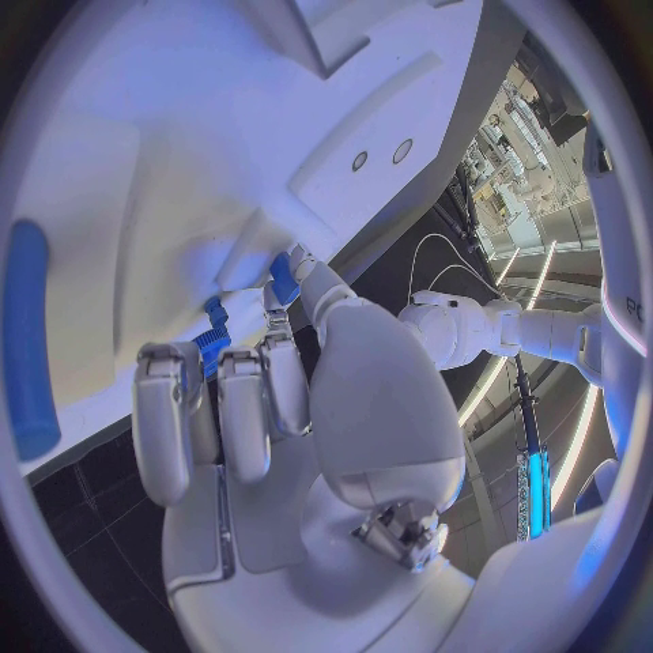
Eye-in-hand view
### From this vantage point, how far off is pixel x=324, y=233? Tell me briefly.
Roughly 6.4 inches.

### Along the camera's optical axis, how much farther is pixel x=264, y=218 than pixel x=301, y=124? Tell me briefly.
I'd say 1.3 inches.

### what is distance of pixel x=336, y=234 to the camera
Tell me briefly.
About 7.3 inches.

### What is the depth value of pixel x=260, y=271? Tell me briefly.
Roughly 5.1 inches.

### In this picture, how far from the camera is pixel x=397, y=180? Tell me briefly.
Pixel x=397, y=180 sits about 6.2 inches away.

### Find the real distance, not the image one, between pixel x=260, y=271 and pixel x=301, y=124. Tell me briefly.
Roughly 3.4 inches in a straight line.

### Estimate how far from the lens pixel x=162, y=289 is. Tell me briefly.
Looks like 2.9 inches.

